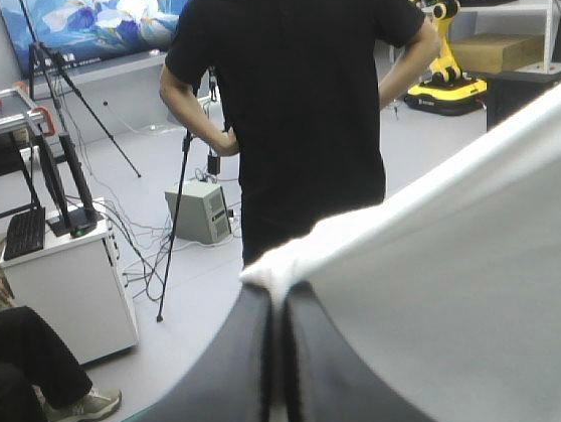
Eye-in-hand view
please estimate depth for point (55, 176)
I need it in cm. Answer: About 203.3cm.
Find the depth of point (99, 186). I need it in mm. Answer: The camera is 4099mm from point (99, 186).
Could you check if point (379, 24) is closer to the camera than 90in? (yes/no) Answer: yes
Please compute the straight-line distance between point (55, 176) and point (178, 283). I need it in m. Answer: 0.957m
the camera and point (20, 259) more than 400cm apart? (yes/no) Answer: no
